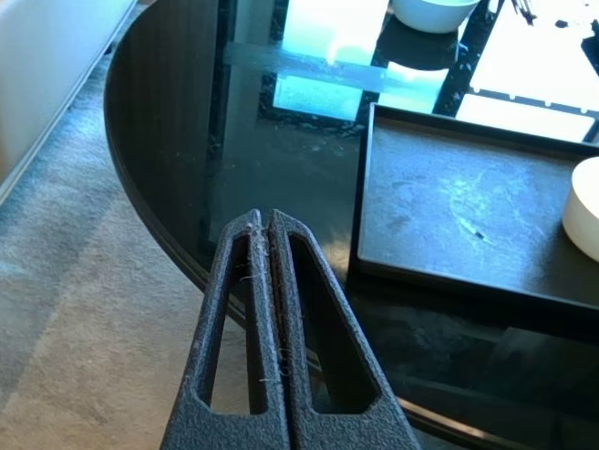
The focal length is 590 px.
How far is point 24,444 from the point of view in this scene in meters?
0.771

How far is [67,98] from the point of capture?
1.158 meters

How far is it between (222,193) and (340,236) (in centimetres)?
11.7

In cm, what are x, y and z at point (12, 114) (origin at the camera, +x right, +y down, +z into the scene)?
(-45.7, -17.7, 90.3)

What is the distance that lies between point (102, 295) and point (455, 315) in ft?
2.228

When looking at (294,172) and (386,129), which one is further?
(386,129)

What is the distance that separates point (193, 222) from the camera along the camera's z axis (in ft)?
1.722

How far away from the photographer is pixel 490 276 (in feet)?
1.743

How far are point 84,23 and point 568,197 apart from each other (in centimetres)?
99.1

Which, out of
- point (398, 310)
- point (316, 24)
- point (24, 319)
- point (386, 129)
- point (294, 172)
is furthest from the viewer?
point (24, 319)

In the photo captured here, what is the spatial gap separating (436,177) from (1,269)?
0.774m

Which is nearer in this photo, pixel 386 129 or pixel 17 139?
pixel 386 129

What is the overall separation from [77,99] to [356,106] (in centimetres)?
91.5

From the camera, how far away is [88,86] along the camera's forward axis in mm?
1431

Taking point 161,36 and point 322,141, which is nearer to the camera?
point 322,141

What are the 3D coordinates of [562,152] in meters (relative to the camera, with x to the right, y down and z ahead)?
(0.277, -0.075, 0.685)

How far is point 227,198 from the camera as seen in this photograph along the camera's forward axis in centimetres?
55.5

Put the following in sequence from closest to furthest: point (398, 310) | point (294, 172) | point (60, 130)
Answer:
point (398, 310) → point (294, 172) → point (60, 130)

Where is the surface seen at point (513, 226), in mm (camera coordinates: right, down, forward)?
(194, 3, 582)

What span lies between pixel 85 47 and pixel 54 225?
39.0 cm

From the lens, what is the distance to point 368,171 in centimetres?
58.3

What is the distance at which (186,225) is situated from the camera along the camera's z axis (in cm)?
51.9

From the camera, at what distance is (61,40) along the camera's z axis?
3.515ft
